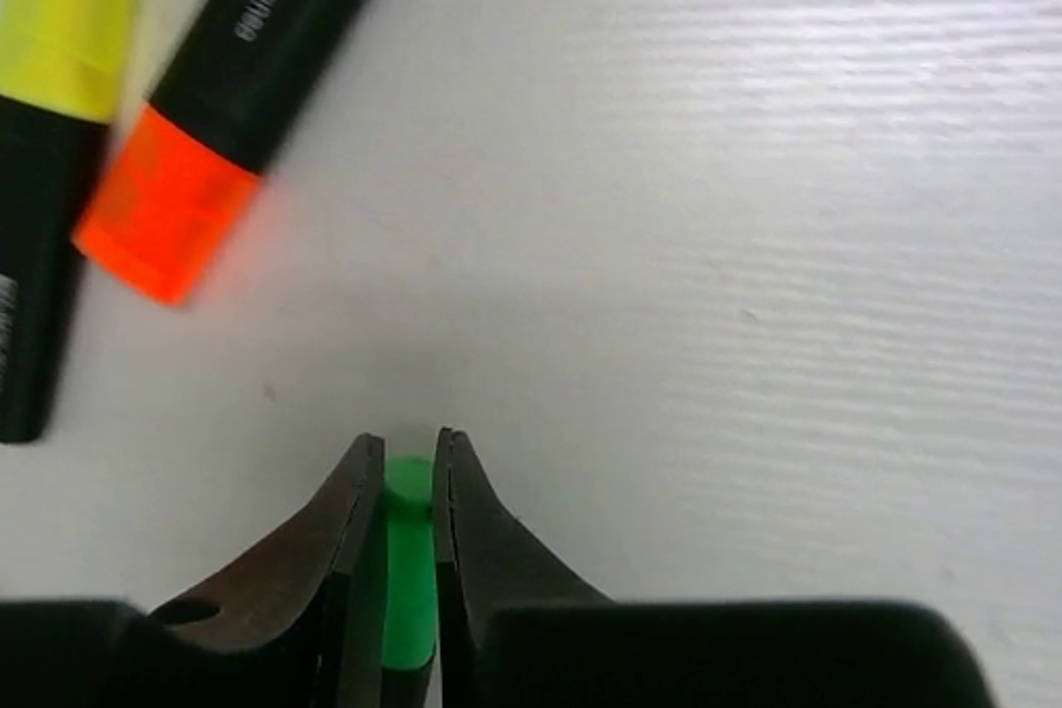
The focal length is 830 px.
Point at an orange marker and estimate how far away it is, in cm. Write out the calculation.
Pixel: (236, 86)
Opposite edges: (200, 11), (317, 76)
Apparent span = √((317 - 200)² + (76 - 11)²) = 134 px
Real span ≈ 2.5 cm
Distance = focal length · real span / apparent span = 830 · 2.5 / 134 = 15.5 cm
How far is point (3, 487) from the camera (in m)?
0.192
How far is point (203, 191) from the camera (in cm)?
15.7
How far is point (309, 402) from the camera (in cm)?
17.3
